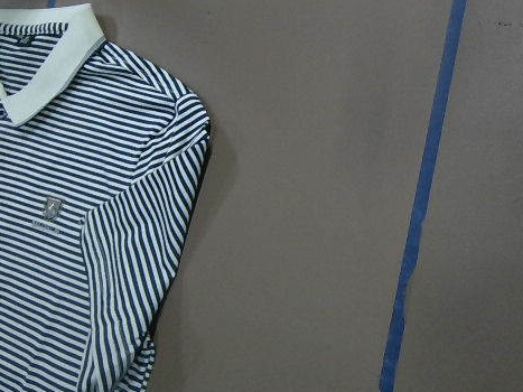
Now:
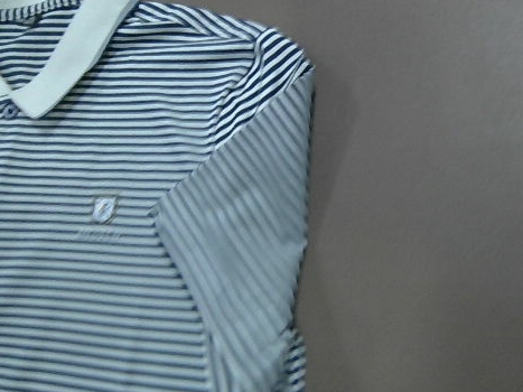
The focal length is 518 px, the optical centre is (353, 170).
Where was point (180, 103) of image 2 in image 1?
[118, 136]
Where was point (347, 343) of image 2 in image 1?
[184, 353]
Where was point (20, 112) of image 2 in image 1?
[8, 116]
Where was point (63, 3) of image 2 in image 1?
[50, 31]
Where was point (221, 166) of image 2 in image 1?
[132, 199]
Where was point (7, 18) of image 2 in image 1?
[10, 32]
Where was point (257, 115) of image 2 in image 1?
[164, 164]
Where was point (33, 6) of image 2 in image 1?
[29, 27]
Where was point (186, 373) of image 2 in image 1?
[79, 345]
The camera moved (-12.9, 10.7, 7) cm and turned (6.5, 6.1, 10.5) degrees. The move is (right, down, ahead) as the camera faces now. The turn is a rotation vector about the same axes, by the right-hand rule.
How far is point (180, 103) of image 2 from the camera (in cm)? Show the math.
Same point in image 1: (118, 136)
Lens distortion: small
Without the rotation = (118, 136) rotated by (-6.5, -6.1, -10.5) degrees = (50, 246)
Disparity in y = 246 - 103 = 143 px
Pixels from centre = 246 - 170 = 76 px
Depth = (focal length · move down - pixels from centre · move ahead) / disparity = (518 · 10.7 - 76 · 7) / 143 = (5542.6 - 532) / 143 = 5010.6 / 143 = 35.0 cm
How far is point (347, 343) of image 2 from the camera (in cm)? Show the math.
Same point in image 1: (184, 353)
Lens distortion: small
Without the rotation = (184, 353) rotated by (-6.5, -6.1, -10.5) degrees = (156, 467)
Disparity in x = 156 - 347 = -191 px
Pixels from centre = 156 - 353 = -197 px
Depth = (focal length · move right - pixels from centre · move ahead) / disparity = (518 · (-12.9) - (-197) · 7) / (-191) = (-6682.2 - (-1379)) / (-191) = -5303.2 / (-191) = 27.8 cm
